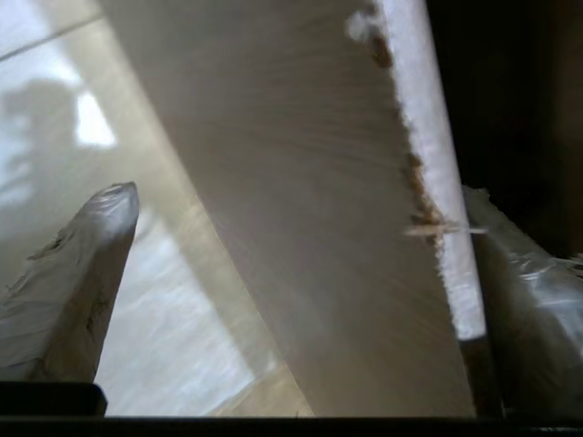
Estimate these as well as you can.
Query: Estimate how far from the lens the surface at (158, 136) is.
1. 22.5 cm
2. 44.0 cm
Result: 2
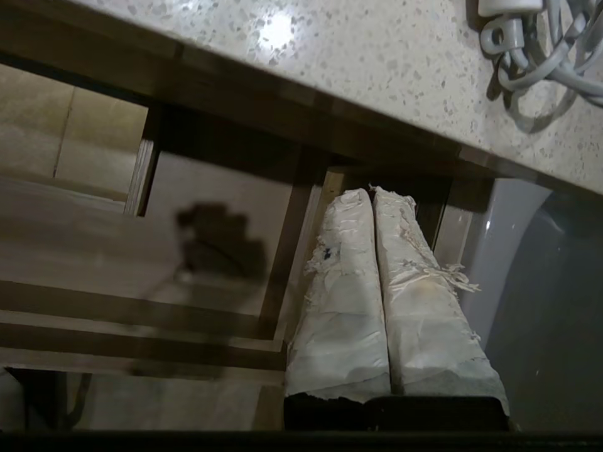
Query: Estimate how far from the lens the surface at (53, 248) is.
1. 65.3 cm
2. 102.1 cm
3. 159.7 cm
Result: 1
